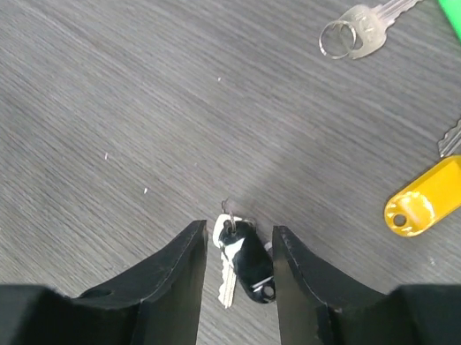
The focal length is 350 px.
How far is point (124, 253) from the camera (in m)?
0.212
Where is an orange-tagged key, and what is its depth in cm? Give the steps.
Pixel: (443, 189)
Endpoints: (420, 177), (446, 215)
Size in pixels = sqrt((446 - 420)**2 + (215 - 177)**2) = 46 px
Physical size ~ 2.1 cm
Distance = focal length * physical size / size in pixels = 350 * 2.1 / 46 = 16.0 cm
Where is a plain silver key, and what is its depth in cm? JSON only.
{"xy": [371, 23], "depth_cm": 16.7}
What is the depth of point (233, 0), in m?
0.187
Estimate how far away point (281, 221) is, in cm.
18.5
